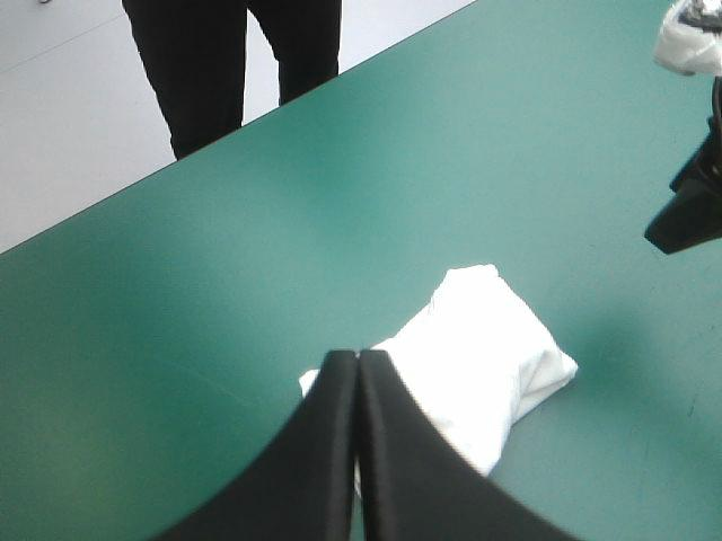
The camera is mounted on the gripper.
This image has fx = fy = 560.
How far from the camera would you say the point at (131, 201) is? Close to 0.641 m.
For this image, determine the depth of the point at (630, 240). The depth is 0.529 m.
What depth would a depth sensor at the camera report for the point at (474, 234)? 0.556 m, roughly.
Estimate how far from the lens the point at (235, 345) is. That's 0.531 m.
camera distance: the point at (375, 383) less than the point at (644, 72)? Yep
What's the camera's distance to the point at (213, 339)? 0.537 m, roughly.
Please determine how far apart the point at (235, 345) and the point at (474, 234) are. Around 0.257 m, point to point.
